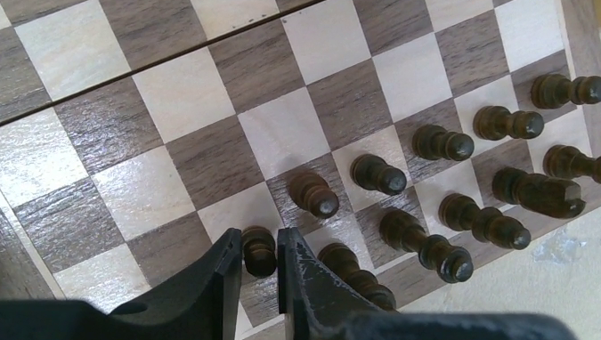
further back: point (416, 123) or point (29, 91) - point (416, 123)
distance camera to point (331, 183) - 167 mm
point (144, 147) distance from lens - 146 mm
